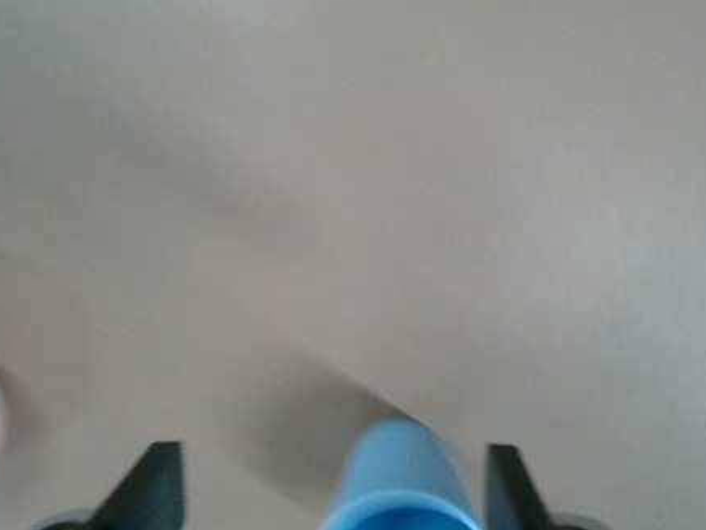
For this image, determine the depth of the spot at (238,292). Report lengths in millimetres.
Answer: about 359 millimetres
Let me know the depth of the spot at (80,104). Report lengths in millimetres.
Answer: about 343 millimetres
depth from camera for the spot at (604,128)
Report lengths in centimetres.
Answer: about 33.0 centimetres
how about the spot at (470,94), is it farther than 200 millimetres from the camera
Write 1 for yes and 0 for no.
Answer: 1
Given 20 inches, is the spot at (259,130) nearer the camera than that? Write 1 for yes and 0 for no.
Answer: 1
